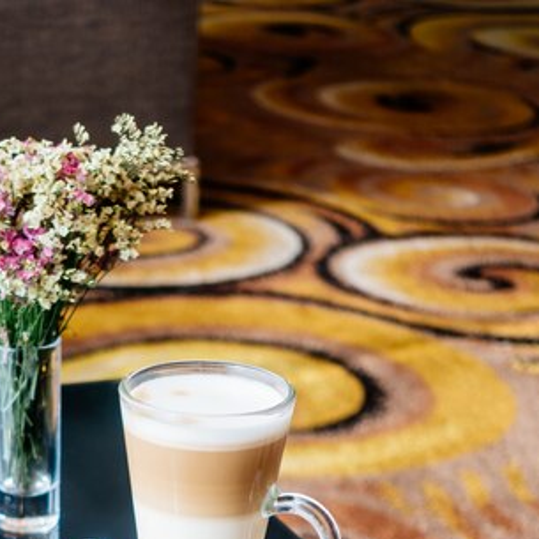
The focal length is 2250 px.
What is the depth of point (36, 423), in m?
1.110
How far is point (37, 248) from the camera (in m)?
1.020
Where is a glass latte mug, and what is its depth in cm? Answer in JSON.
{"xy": [211, 538], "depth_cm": 92.5}
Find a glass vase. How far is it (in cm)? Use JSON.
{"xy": [25, 439], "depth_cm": 111.0}
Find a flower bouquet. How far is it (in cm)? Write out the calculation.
Pixel: (37, 271)
Edge pixels: (6, 529), (76, 126)
Apparent size = sqrt((76 - 6)^2 + (529 - 126)^2) = 409 px
Physical size ≈ 18.7 cm
Distance from the camera = focal length * physical size / apparent size = 2250 * 18.7 / 409 = 102.9 cm
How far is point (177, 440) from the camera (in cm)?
90.4
